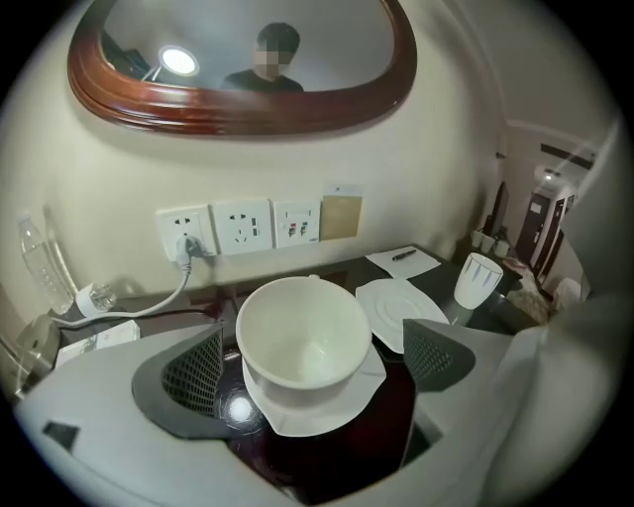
**Check whether the distance from the camera to pixel 429,249 is below 40 centimeters. (yes/no)**
No

**Can you tell how far pixel 376,133 is from the camera?**
About 26.1 centimeters

**For this image, is pixel 253,134 less than 10 centimeters away from the camera? (yes/no)**
No

**Estimate how far from the lens pixel 438,183 is.**
About 42.7 centimeters

**what depth is pixel 392,376 at**
About 12.4 centimeters

**Is the distance from the camera to pixel 359,116 greater than the distance to pixel 421,166? (yes/no)**
No

**How much is the distance from pixel 429,249 to pixel 253,134?**
About 75.9 centimeters

